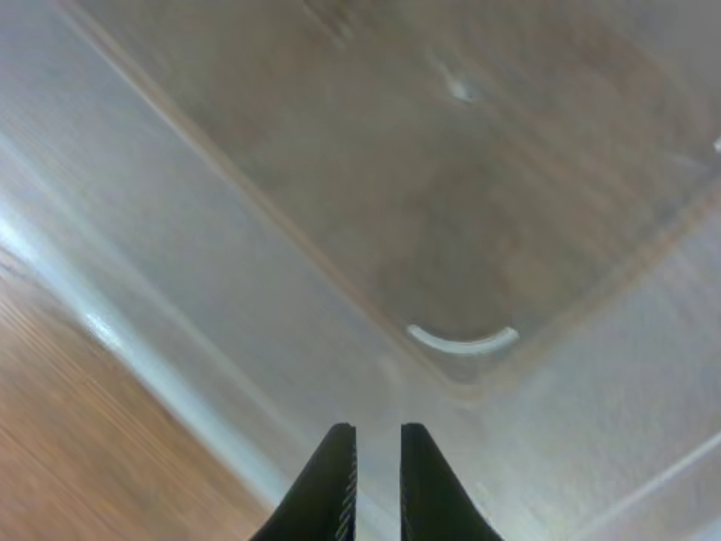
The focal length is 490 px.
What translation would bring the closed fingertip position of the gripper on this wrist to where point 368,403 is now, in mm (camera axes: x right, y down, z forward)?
(2, 19, 100)

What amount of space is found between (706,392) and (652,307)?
0.124 feet

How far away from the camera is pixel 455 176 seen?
177mm

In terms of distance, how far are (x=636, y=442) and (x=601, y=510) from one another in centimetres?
3.1

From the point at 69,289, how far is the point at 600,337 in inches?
8.48

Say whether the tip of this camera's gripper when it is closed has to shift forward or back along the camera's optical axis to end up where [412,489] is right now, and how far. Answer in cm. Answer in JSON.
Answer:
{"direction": "back", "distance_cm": 2.7}

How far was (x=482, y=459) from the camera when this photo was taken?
0.627 feet

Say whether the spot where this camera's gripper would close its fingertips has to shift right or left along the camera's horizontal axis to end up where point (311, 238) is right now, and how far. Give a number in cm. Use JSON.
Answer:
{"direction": "left", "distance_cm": 2.1}

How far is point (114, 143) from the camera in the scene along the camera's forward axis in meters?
0.196

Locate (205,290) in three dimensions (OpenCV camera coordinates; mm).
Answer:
(-63, 8, 199)

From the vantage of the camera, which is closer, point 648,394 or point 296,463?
point 648,394

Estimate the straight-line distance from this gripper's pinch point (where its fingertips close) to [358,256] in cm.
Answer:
10.0

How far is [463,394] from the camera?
0.188 m

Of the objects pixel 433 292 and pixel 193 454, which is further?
pixel 193 454

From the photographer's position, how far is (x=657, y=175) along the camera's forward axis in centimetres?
16.6

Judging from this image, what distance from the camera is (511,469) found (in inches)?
7.47

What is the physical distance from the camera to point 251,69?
183mm

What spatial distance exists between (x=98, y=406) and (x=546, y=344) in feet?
0.627

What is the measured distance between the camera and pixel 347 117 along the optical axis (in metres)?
0.180

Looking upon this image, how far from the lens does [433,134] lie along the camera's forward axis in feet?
0.576

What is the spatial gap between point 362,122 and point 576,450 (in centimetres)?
14.8

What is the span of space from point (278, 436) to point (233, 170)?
0.360ft

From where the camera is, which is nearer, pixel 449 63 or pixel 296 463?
pixel 449 63

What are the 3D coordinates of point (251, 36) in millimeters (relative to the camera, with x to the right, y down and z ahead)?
(-40, -87, 181)

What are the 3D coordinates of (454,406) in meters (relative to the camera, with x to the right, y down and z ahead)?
(0.037, 0.053, 0.190)
